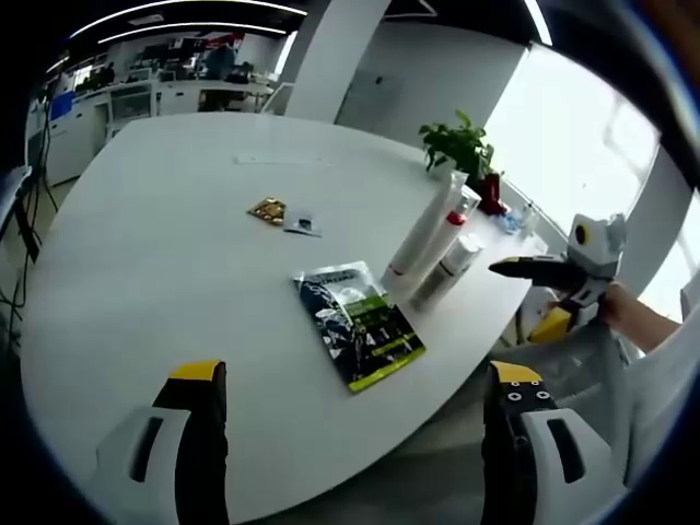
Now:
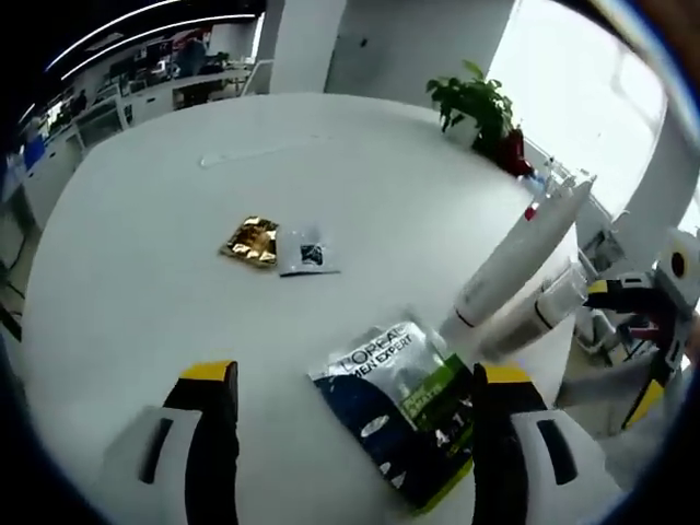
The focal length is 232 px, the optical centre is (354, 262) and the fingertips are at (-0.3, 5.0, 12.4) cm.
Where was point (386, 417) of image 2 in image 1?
[334, 310]
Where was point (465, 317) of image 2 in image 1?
[394, 268]
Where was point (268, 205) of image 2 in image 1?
[281, 194]
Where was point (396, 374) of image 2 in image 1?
[344, 290]
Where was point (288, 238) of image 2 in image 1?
[292, 213]
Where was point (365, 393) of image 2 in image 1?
[322, 293]
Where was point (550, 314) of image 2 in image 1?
[450, 265]
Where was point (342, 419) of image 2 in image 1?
[305, 305]
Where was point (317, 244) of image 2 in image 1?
[309, 220]
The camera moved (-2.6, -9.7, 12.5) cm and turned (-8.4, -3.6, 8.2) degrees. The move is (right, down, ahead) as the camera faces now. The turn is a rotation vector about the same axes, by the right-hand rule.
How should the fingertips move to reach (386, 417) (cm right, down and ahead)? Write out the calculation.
In image 1: (334, 310)
Lens distortion: too large to triangulate
Depth ≈ 14.4 cm
Right of the camera ≈ 2.4 cm
Down from the camera ≈ 11.5 cm
From the fingertips = (right, down, depth) - fingertips = (2.4, 11.5, 14.4) - (-0.3, 5.0, 12.4) = (2.7, 6.5, 2.0) cm
Between the fingers? no
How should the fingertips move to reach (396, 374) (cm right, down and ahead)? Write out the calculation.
In image 1: (344, 290)
Lens distortion: too large to triangulate
Depth ≈ 16.9 cm
Right of the camera ≈ 3.3 cm
Down from the camera ≈ 9.0 cm
From the fingertips = (right, down, depth) - fingertips = (3.3, 9.0, 16.9) - (-0.3, 5.0, 12.4) = (3.6, 4.0, 4.5) cm
Between the fingers? no
